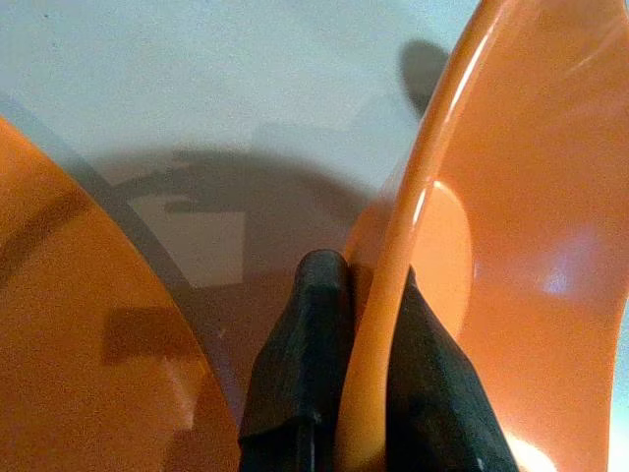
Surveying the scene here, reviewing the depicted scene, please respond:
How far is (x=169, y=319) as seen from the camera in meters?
0.109

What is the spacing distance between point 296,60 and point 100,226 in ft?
0.369

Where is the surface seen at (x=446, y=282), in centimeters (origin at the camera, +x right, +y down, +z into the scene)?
(5.0, 1.8, 15.6)

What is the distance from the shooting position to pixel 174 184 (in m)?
0.130

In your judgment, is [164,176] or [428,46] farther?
[428,46]

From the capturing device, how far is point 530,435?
0.531 feet

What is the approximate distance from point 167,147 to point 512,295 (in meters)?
0.146

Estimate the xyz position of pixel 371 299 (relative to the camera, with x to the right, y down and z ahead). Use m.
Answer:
(0.008, 0.009, 0.061)

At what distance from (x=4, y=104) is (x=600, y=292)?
21.9cm

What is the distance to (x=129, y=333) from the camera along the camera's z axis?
10.3cm

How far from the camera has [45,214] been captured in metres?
0.101

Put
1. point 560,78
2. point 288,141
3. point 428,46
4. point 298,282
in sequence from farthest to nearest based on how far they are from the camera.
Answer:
point 428,46 > point 288,141 > point 560,78 > point 298,282

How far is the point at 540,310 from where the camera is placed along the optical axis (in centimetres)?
16.8

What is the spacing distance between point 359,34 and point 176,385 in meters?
0.186

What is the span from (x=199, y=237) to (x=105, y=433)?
5.9 cm

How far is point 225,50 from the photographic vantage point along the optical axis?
0.512 feet

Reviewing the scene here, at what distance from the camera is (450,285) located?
0.158 meters

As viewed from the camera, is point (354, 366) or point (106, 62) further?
point (106, 62)

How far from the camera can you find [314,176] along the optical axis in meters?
0.162

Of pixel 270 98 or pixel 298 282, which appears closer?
pixel 298 282

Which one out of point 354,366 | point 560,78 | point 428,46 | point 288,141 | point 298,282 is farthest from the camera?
point 428,46

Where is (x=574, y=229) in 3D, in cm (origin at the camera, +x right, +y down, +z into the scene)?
(10.3, -0.3, 15.9)

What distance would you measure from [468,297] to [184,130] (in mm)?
127
